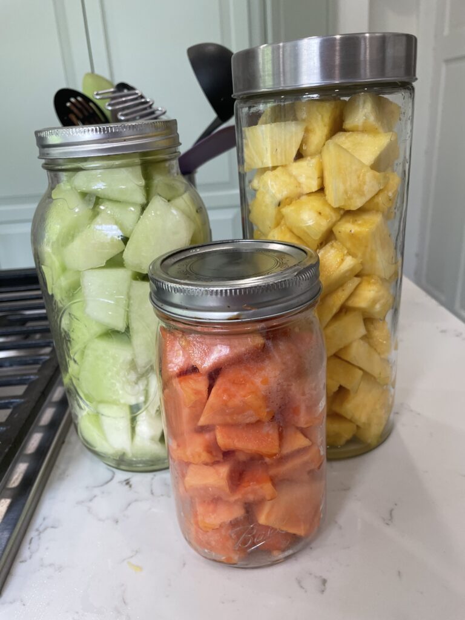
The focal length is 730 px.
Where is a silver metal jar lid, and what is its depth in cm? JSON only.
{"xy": [325, 62], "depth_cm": 42.7}
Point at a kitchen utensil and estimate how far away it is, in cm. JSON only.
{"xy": [213, 80], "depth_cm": 59.8}
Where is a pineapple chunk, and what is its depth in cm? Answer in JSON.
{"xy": [370, 148], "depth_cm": 45.1}
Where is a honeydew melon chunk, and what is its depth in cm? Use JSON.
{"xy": [157, 234], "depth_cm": 46.1}
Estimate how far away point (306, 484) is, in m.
0.435
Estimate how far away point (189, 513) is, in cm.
43.9
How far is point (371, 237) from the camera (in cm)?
45.6
